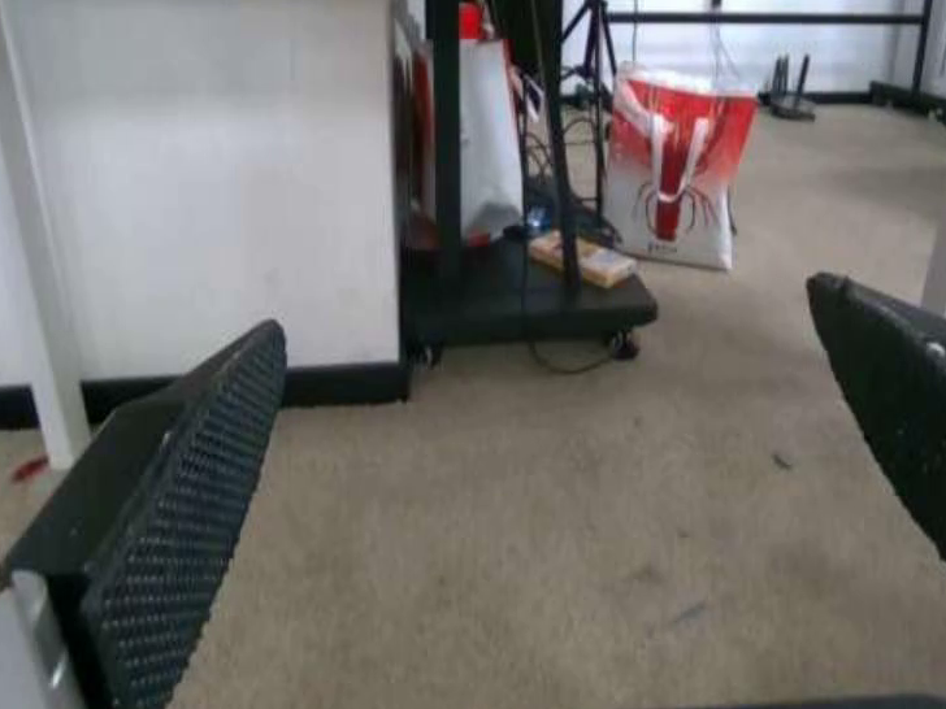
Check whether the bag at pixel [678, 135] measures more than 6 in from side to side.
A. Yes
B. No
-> A
